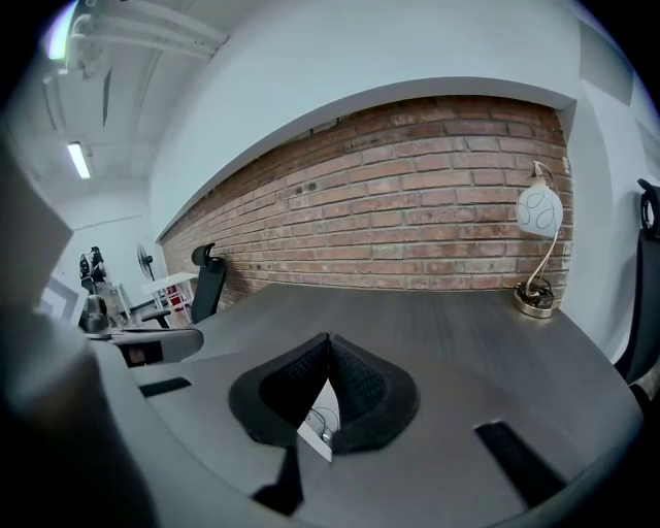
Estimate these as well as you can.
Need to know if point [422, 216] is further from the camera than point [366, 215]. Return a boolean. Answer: False
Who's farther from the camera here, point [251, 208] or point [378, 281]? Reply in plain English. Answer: Point [251, 208], I'd say.
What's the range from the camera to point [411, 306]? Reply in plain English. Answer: Estimated at 44.4 centimetres.
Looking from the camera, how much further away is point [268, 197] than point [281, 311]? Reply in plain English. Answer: About 20.2 centimetres further away.
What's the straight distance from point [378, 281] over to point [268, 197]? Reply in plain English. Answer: I get 66.4 centimetres.
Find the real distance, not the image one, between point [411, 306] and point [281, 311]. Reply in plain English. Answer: ~44.2 centimetres
